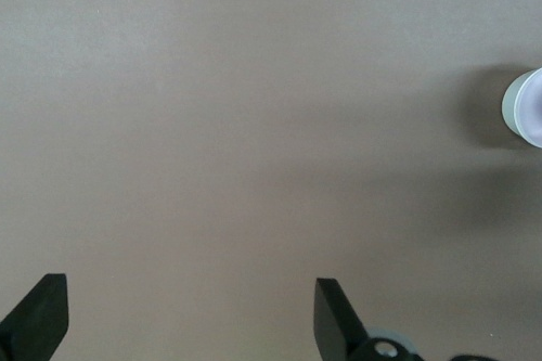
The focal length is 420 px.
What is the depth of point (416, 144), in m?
0.61
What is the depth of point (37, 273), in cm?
65.4
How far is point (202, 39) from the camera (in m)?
0.59
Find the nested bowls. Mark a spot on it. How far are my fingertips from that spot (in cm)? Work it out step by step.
Where the fingertips would meet: pixel (191, 302), depth ≈ 16.4 cm
Nested bowls: pixel (540, 106), depth ≈ 55.1 cm
Forward = object depth - fingertip depth = 55.1 - 16.4 = 38.7 cm
Right of the fingertips ≈ 43.7 cm
Down from the fingertips ≈ -11.1 cm
Total distance = sqrt(forward^2 + right^2 + down^2) = sqrt(38.7^2 + 43.7^2 + (-11.1)^2) = 59.4 cm
